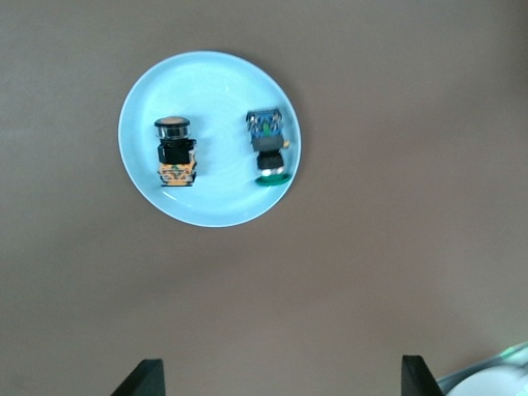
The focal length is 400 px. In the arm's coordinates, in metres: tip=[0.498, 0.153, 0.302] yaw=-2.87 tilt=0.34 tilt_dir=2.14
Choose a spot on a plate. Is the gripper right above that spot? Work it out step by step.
Plate: at (210, 86)
Spot straight below the gripper: (272, 166)
Offset right in the picture ≈ -0.058 m
Offset up in the picture ≈ 0.079 m
Picture right, in the arm's axes = (cos(yaw), sin(yaw)) = (cos(-2.87), sin(-2.87)) = (-0.963, -0.268)
Picture up, in the arm's axes = (-sin(yaw), cos(yaw)) = (0.268, -0.963)
Move = offset right × picture right + offset up × picture up = -0.058 × (-0.963, -0.268) + 0.079 × (0.268, -0.963) = (0.077, -0.061) m
Goal = tip + move = (0.498, 0.153) + (0.077, -0.061) = (0.575, 0.092) m
Distance to move = √(0.077² + (-0.061)²) = 0.098 m
Lined up (within 0.02 m)? 0.098 ≥ 0.02, so no
